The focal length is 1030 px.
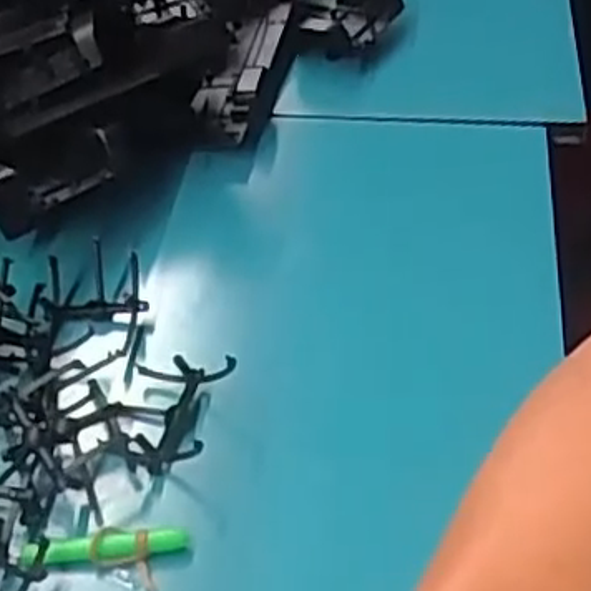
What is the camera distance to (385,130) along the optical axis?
23.95 inches

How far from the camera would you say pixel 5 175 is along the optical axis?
0.472 m

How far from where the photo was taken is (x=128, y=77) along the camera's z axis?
531 millimetres

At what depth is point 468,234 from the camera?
64.1 centimetres

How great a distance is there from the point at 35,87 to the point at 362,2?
234mm

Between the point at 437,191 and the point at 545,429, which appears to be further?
the point at 437,191

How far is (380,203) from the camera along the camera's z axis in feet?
2.074

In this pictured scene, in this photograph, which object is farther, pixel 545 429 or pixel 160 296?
pixel 160 296

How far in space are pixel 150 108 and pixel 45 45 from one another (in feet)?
0.222

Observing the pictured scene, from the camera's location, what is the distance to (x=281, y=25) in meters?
0.661

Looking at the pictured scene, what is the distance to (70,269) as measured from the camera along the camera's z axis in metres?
0.554

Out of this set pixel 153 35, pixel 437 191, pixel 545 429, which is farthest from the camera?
pixel 437 191

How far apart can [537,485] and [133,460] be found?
174mm

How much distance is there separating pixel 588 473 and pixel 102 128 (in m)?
0.299

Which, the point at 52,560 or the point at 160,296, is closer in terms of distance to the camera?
the point at 52,560

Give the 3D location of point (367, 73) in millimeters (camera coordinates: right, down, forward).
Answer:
(45, -139, 634)

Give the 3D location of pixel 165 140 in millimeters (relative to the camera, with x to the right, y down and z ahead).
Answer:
(-72, -85, 558)

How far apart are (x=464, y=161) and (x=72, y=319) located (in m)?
0.266

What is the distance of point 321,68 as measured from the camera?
638mm

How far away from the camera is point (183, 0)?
0.637 m

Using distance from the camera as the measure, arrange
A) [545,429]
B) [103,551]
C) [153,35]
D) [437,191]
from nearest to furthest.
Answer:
[545,429] → [103,551] → [153,35] → [437,191]

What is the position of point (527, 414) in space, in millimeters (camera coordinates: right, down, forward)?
(81, 41, 368)

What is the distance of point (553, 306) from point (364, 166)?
146 millimetres
